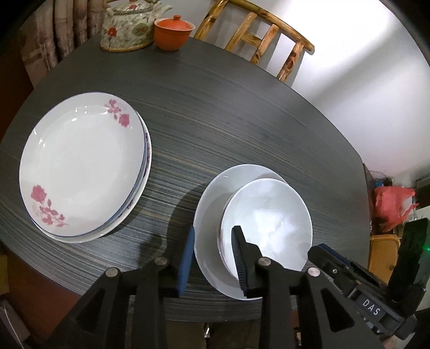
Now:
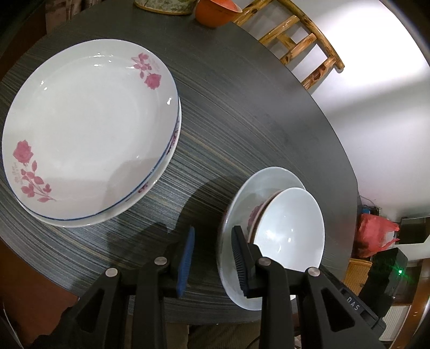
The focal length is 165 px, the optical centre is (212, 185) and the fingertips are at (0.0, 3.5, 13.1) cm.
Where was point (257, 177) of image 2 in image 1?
[223, 176]
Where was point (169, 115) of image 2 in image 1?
[140, 145]
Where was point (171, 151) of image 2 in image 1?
[147, 172]
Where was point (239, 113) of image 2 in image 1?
[210, 124]
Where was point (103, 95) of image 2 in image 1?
[90, 139]
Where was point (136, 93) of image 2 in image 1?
[113, 133]
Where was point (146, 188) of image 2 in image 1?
[132, 204]
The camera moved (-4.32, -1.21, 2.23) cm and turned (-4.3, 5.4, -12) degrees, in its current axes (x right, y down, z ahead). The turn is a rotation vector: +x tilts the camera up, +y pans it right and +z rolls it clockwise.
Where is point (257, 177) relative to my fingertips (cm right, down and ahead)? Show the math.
Same point in image 1: (223, 176)
Lens distortion: small
With the camera's turn undone = (223, 176) rotated by (4.3, -5.4, 12) degrees = (210, 164)
Shift in x = 210 − 257 = -47 px
Pixels from centre = 210 − 212 = -2 px
Depth = (focal length × move right − pixels from centre × move ahead) / shift = (165 × (-4.32) − (-2) × 2.23) / (-47) = (-712.8 − (-4.46)) / (-47) = -708.34 / (-47) = 15.1 cm
Right of the camera ≈ 4.3 cm
Down from the camera ≈ -0.7 cm
Offset = (right, down, depth) − fingertips = (4.3, -0.7, 15.1) − (0.0, 3.5, 13.1) = (4.3, -4.2, 2.0) cm
Between the fingers? no
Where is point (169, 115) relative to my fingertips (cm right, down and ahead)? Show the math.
Same point in image 1: (140, 145)
Lens distortion: too large to triangulate
Depth by eye ≈ 12.2 cm
Right of the camera ≈ -3.5 cm
Down from the camera ≈ -5.7 cm
Offset = (right, down, depth) − fingertips = (-3.5, -5.7, 12.2) − (0.0, 3.5, 13.1) = (-3.5, -9.2, -0.9) cm
Between the fingers? no
